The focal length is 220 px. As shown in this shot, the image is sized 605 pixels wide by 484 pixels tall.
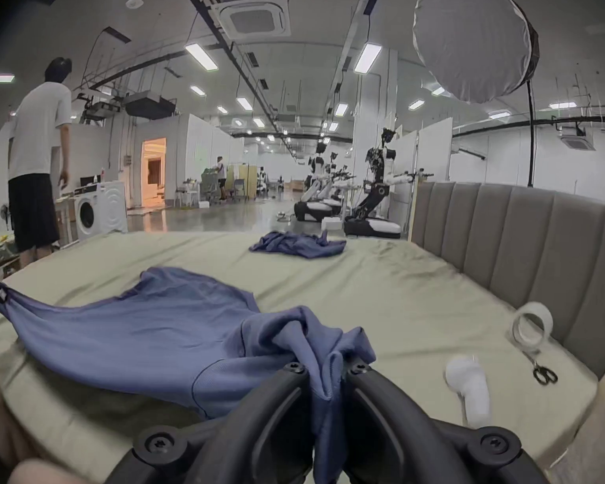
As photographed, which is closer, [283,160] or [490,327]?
[490,327]

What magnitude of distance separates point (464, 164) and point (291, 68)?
8.271 meters

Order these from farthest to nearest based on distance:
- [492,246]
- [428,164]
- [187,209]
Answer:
1. [187,209]
2. [428,164]
3. [492,246]

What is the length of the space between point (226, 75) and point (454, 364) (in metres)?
8.918

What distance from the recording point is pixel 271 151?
26.223 feet

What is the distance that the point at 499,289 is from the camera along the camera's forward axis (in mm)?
496

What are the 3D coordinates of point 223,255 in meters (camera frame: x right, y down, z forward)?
(-0.287, 0.044, 0.787)

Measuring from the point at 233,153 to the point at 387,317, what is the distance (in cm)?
869.7

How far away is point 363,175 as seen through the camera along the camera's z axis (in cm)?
602.9

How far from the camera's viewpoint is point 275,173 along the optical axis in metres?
8.032

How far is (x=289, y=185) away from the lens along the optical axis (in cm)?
792.5

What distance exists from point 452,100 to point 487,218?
30.277ft

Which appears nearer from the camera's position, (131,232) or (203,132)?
(131,232)

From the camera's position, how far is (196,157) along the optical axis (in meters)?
6.927

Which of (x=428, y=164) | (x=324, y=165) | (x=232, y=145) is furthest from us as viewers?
(x=232, y=145)

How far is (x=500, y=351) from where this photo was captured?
280 mm

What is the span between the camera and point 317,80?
6.917 meters

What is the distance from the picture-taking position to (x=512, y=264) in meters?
0.455

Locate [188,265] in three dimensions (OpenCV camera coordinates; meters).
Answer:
(-0.371, 0.069, 0.669)

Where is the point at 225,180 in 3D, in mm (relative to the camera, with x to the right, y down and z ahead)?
(-2624, -2102, 7216)

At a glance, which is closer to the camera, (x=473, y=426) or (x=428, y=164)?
(x=473, y=426)

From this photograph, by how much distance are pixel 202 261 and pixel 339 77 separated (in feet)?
25.458

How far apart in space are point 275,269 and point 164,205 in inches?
305.81
